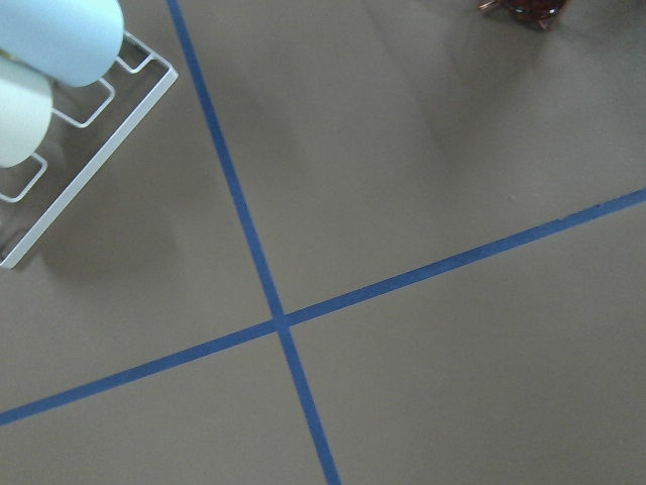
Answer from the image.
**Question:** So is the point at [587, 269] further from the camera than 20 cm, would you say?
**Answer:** yep

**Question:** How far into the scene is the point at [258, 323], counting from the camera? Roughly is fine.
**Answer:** 37 cm

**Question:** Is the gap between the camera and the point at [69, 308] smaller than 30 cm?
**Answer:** nope

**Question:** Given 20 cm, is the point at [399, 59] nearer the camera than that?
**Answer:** nope

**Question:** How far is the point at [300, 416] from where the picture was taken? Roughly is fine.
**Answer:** 36 cm

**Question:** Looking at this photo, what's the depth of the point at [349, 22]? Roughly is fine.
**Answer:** 40 cm

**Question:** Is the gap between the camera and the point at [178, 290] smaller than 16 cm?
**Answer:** nope

